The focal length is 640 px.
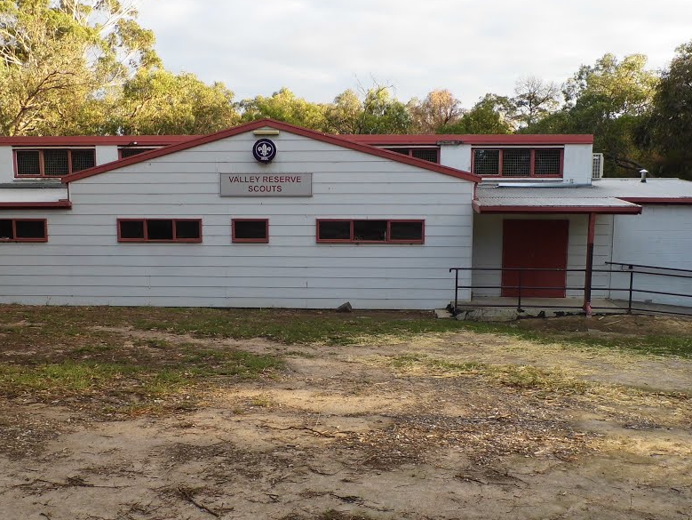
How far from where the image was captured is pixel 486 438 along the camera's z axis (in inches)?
233

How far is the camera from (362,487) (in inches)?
187

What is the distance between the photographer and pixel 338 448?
218 inches

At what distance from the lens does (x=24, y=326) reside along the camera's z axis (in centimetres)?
1100

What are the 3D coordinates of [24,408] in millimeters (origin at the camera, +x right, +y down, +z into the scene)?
(-3260, 1503, 6339)

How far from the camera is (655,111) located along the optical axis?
28.7m

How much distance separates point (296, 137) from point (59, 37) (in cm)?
2719

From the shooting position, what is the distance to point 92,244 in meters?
15.2

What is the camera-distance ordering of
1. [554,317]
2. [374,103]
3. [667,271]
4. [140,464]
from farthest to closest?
[374,103], [667,271], [554,317], [140,464]

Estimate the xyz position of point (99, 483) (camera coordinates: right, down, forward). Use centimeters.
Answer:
(-184, 166, 467)

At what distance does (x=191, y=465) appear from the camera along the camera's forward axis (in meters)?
5.06

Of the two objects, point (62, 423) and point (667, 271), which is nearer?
point (62, 423)

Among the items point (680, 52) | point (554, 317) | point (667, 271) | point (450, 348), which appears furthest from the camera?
point (680, 52)

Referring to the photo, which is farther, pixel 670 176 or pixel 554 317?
pixel 670 176

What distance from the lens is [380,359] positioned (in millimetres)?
9473

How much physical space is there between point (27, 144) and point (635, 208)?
52.9ft

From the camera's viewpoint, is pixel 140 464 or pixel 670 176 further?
pixel 670 176

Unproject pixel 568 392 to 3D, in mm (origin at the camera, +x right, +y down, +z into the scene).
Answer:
(2645, 1581, 7710)

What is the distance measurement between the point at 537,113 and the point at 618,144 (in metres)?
15.5

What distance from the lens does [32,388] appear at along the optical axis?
7046mm

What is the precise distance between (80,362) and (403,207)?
865 centimetres

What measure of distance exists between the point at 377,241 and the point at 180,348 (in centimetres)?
665

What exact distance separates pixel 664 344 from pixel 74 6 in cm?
4241
